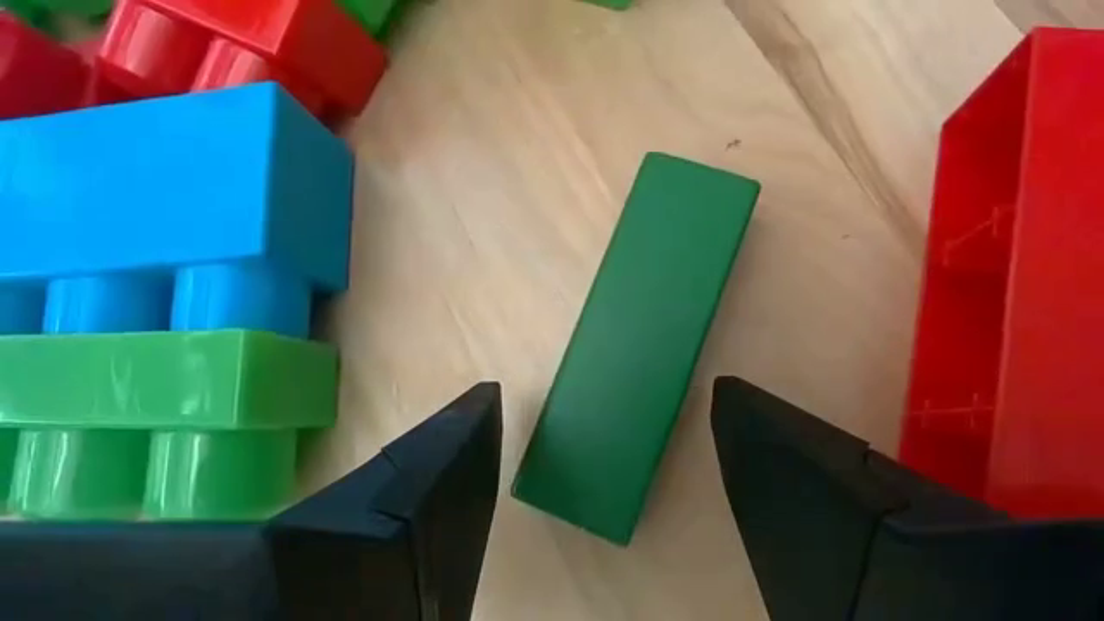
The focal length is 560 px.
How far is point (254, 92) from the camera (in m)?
0.117
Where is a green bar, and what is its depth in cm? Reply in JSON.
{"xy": [225, 378], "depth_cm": 10.4}
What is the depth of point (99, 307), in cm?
11.5
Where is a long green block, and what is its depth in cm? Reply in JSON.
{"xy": [630, 359], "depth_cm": 10.7}
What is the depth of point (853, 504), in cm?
6.1
